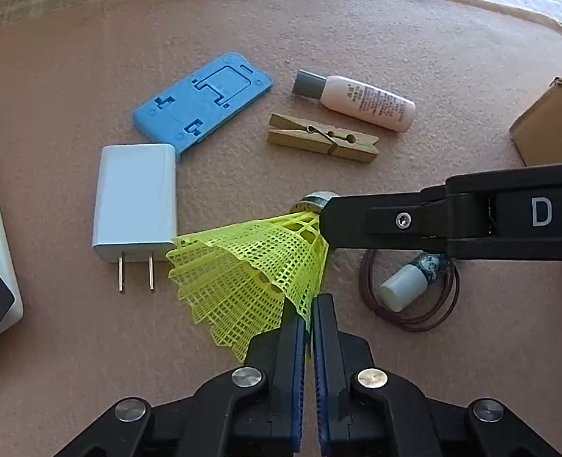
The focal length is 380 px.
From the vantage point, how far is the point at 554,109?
0.193m

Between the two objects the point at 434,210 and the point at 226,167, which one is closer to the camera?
the point at 434,210

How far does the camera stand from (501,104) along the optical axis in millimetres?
256

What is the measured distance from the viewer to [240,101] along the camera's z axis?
0.196 metres

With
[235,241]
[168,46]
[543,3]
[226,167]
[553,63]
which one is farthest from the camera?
[543,3]

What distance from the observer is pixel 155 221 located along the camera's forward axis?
14.4cm

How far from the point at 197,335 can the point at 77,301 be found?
0.182ft

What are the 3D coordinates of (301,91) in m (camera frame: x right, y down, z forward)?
(0.011, -0.077, 0.203)

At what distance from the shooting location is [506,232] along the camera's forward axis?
75 mm

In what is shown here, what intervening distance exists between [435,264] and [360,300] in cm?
4.0

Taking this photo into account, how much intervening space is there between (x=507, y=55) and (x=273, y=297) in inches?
13.39

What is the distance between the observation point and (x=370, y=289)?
173mm

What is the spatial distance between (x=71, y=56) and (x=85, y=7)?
0.183 ft

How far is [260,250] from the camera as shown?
0.126 meters

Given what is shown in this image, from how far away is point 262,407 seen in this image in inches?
2.88

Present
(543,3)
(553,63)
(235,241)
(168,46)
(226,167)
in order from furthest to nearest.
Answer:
(543,3) > (553,63) > (168,46) > (226,167) > (235,241)

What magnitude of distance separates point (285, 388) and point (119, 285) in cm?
10.4

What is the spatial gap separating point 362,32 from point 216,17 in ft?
0.357

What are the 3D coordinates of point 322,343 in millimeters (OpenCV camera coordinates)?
(10, 30, 94)

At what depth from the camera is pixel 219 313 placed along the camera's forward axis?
13.4 cm

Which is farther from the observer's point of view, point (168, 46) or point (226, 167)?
point (168, 46)

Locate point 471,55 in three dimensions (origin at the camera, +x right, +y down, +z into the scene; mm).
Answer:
(166, -151, 274)

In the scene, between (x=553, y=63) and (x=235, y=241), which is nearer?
(x=235, y=241)
